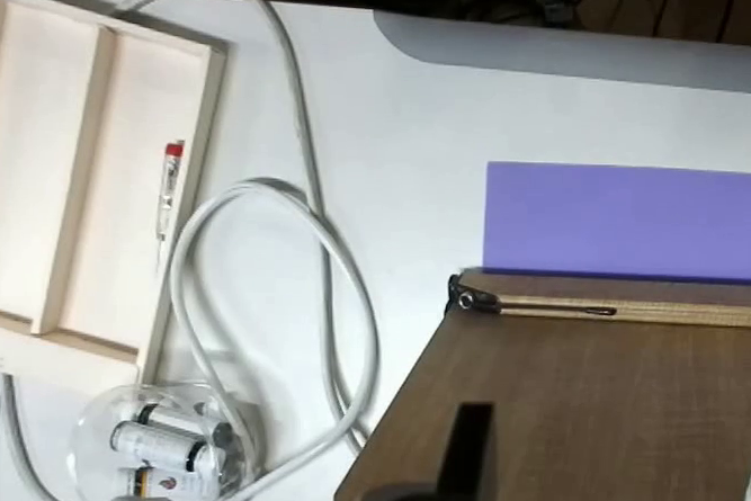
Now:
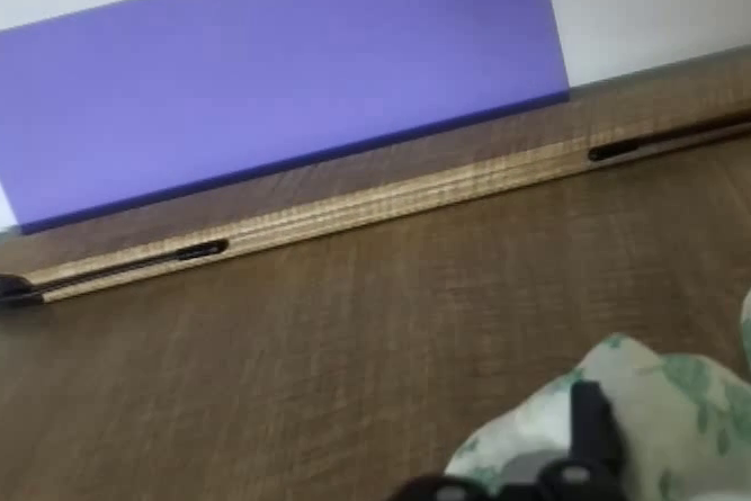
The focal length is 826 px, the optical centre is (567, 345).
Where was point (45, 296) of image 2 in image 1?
[501, 310]
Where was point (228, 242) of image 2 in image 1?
[616, 310]
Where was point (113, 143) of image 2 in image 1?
[556, 237]
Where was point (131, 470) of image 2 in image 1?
[578, 407]
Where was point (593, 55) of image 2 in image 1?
out of view
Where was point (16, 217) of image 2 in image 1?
[482, 262]
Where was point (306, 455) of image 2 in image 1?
[679, 425]
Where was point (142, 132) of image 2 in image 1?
[575, 236]
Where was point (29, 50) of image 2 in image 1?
[533, 176]
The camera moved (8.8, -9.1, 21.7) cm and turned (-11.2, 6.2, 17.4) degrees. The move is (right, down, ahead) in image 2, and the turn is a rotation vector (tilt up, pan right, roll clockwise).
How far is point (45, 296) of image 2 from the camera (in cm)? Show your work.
Same point in image 1: (501, 310)
Lens distortion: small
With the camera's turn undone = (501, 310) rotated by (11.2, -6.2, -17.4) degrees = (375, 182)
Disparity in x = 375 - 45 = 330 px
Pixels from centre = 375 - 567 = -192 px
Depth = (focal length · move right - pixels from centre · move ahead) / disparity = (826 · 8.8 - (-192) · 21.7) / 330 = (7268.8 - (-4166.4)) / 330 = 11435.2 / 330 = 34.7 cm
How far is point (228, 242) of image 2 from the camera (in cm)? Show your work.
Same point in image 1: (616, 310)
Lens distortion: small
With the camera's turn undone = (616, 310) rotated by (11.2, -6.2, -17.4) degrees = (490, 147)
Disparity in x = 490 - 228 = 262 px
Pixels from centre = 490 - 567 = -77 px
Depth = (focal length · move right - pixels from centre · move ahead) / disparity = (826 · 8.8 - (-77) · 21.7) / 262 = (7268.8 - (-1670.9)) / 262 = 8939.7 / 262 = 34.1 cm
